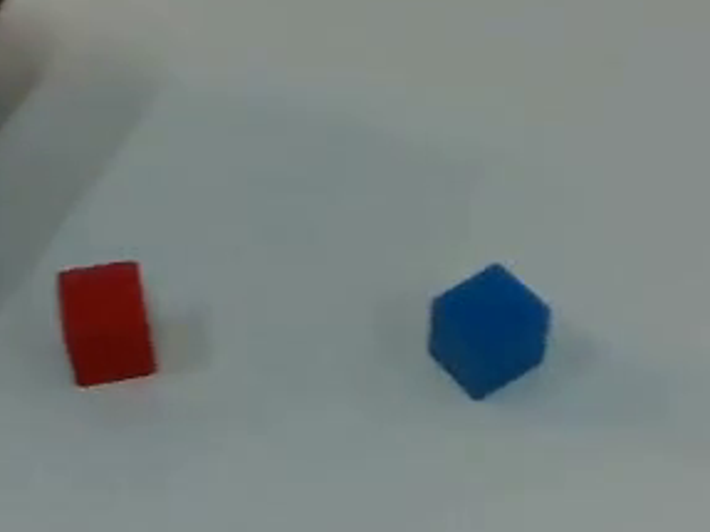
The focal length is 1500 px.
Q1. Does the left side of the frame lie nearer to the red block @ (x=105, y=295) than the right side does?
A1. Yes.

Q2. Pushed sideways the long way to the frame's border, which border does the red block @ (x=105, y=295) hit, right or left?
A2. Right.

